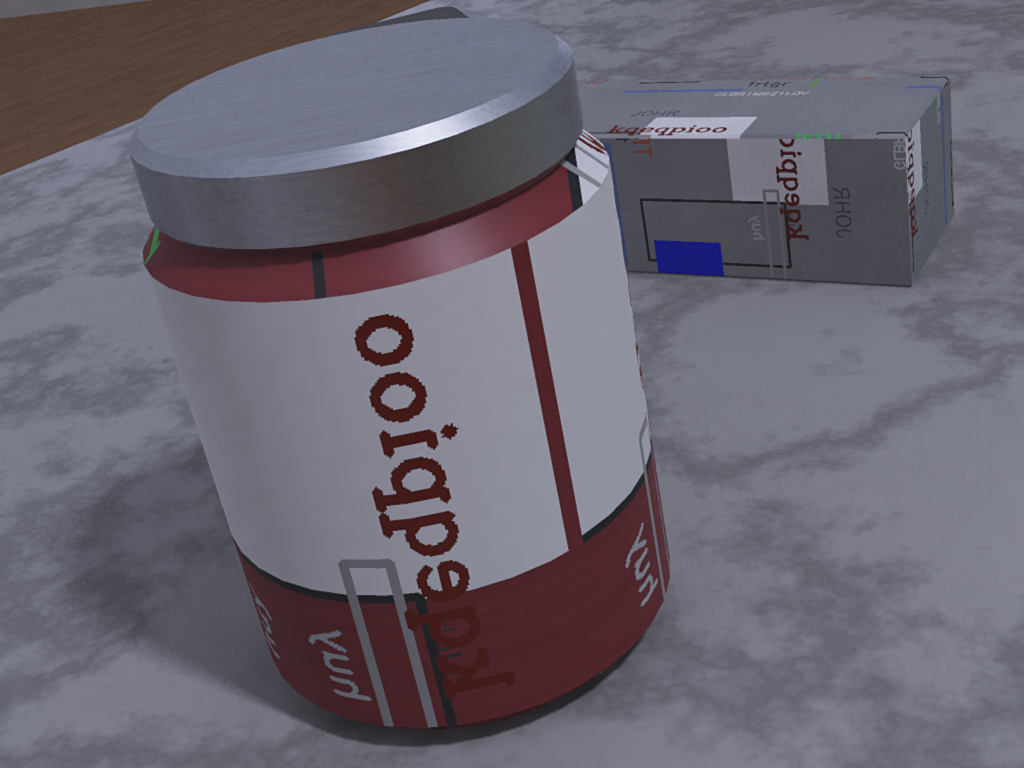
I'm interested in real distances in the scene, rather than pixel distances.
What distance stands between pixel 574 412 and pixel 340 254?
0.05 metres

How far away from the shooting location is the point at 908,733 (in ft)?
0.74

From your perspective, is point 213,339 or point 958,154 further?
point 958,154

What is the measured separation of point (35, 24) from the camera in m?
4.45

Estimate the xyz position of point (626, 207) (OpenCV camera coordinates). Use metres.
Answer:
(0.032, -0.049, 0.392)

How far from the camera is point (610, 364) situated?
0.23m

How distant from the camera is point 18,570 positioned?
0.32m

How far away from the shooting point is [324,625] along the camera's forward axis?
234 mm

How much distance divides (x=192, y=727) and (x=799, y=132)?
20.9 centimetres

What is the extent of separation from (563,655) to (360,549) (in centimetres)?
4.1

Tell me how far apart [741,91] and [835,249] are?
0.193 ft

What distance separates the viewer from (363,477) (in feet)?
0.70

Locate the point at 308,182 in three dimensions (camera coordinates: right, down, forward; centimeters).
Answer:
(-2.8, -2.8, 19.5)

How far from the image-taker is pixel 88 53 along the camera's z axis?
392.0 centimetres

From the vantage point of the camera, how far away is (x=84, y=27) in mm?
4265

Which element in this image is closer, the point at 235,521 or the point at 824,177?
the point at 235,521

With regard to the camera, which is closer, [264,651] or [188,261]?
[188,261]
